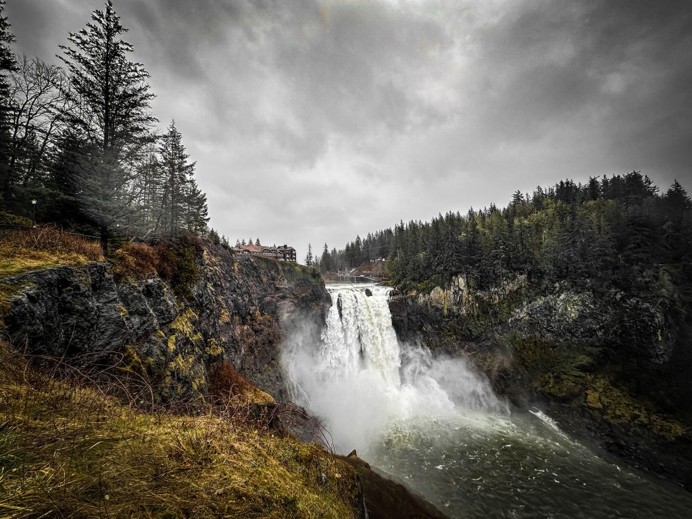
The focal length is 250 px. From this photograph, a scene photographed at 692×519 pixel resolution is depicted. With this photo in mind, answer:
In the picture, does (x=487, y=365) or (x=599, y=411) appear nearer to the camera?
(x=599, y=411)

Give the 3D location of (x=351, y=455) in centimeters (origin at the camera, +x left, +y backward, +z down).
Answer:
(-27, -1151, 919)

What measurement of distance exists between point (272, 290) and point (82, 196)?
2043 centimetres

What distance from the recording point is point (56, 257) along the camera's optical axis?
21.7 feet

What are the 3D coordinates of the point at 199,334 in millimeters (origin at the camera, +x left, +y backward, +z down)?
(7077, -11836, 3628)

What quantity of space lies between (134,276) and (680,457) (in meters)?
39.0

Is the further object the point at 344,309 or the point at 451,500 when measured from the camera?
the point at 344,309

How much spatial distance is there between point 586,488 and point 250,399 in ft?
76.1

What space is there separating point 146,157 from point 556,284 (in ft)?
139

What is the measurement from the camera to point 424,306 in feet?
123

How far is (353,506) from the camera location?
4465mm

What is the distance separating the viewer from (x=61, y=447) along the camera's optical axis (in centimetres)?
244

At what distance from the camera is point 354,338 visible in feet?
107

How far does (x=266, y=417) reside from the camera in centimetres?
752

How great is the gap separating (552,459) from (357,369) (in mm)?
18675

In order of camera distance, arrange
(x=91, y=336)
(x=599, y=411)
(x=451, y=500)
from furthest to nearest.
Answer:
(x=599, y=411)
(x=451, y=500)
(x=91, y=336)

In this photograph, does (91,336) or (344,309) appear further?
(344,309)

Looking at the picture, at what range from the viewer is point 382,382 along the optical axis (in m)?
29.8

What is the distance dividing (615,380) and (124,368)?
1553 inches

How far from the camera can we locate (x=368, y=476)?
1026cm

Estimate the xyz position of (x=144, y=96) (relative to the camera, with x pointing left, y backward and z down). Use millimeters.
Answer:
(8683, -10617, -7019)

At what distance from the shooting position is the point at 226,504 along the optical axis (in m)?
2.50

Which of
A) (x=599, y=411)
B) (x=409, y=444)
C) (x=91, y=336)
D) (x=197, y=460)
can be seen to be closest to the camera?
(x=197, y=460)
